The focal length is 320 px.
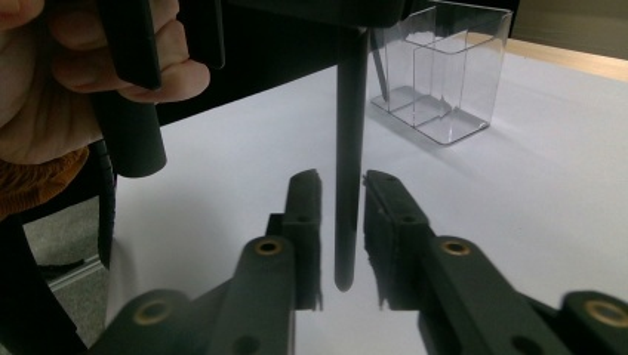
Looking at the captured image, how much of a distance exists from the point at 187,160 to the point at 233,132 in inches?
2.55

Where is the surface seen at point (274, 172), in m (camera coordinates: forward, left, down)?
(0.312, 0.037, -0.005)

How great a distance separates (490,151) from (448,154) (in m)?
0.04

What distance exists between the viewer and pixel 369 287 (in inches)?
7.81

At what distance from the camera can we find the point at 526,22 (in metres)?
1.40

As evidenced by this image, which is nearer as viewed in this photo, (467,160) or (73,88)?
(73,88)

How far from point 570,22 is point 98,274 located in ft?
6.85

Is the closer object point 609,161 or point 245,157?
point 609,161

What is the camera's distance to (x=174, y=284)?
0.754ft

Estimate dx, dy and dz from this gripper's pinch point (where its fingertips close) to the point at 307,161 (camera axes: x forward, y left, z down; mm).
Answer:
(202, 15, -21)

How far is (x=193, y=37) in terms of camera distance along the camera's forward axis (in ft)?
0.41

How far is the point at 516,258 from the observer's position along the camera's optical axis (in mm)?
195

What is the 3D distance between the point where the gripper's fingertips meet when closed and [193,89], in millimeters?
78

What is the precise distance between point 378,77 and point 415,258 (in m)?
0.30

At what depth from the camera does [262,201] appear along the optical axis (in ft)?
0.92

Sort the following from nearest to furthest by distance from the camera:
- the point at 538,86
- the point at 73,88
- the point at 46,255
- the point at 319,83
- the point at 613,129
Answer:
1. the point at 73,88
2. the point at 613,129
3. the point at 538,86
4. the point at 319,83
5. the point at 46,255

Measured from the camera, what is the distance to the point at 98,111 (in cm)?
14.1

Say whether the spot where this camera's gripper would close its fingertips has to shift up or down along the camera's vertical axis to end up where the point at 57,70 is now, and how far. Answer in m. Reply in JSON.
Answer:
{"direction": "up", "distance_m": 0.045}

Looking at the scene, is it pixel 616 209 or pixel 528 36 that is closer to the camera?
pixel 616 209

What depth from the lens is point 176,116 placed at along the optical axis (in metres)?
0.71

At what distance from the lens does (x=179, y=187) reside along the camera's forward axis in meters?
0.33

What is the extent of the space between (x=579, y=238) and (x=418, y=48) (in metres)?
0.18

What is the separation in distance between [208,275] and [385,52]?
251 millimetres

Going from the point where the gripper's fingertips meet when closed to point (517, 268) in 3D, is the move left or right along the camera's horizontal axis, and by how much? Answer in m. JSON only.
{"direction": "right", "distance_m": 0.112}

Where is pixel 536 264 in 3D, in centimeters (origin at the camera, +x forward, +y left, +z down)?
(18.9, -13.2, 5.2)

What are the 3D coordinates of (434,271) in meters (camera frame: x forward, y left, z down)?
(0.064, -0.024, 0.019)

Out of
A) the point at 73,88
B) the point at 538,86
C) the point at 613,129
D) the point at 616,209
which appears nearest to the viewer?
the point at 73,88
